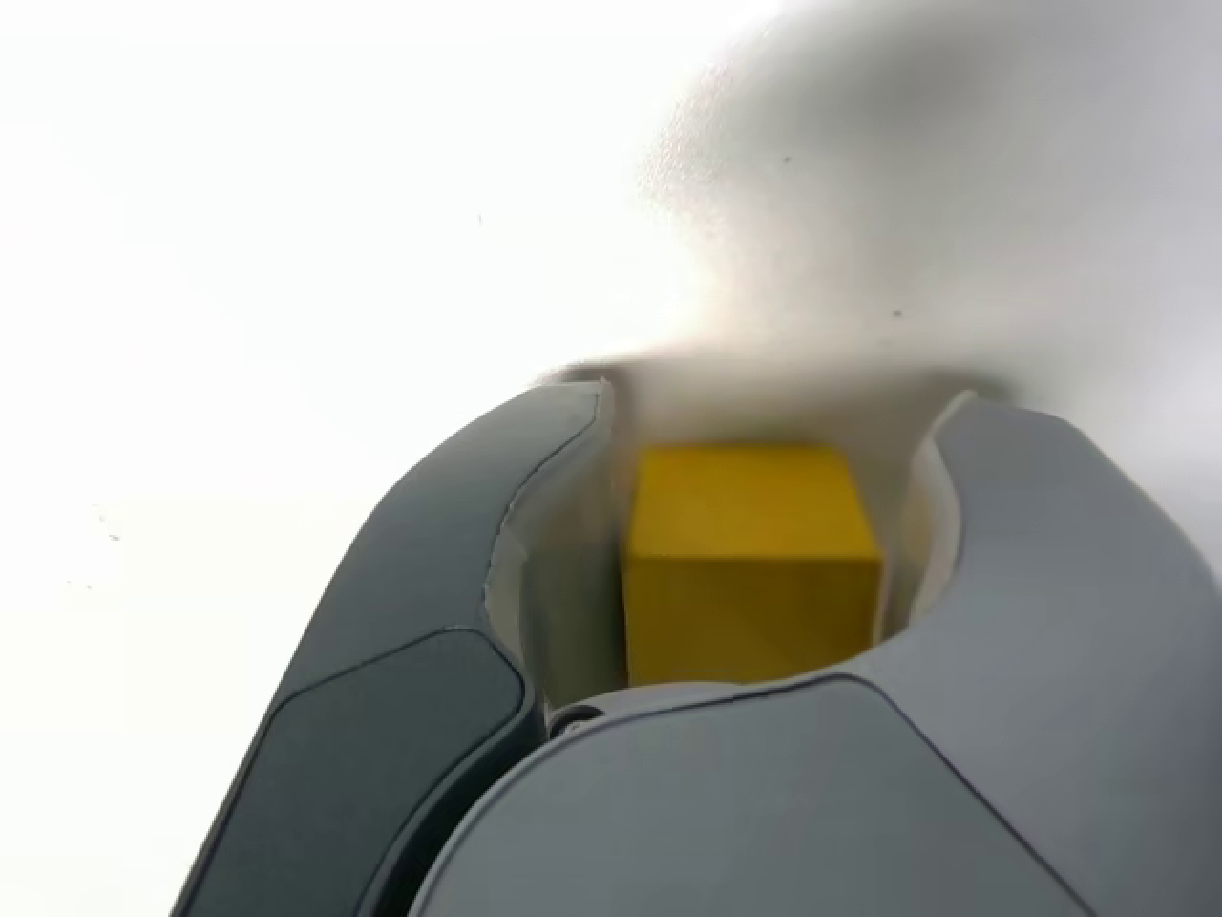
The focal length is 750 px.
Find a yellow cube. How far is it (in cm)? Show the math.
Location: (753, 572)
Endpoints: (627, 566), (881, 558)
Size in the image = sqrt((881 - 627)**2 + (566 - 558)**2) = 254 px
Physical size ~ 3.8 cm
Distance from the camera = focal length * physical size / size in the image = 750 * 3.8 / 254 = 11.2 cm
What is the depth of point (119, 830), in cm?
23.0
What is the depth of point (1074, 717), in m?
0.06
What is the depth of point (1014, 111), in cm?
11.8
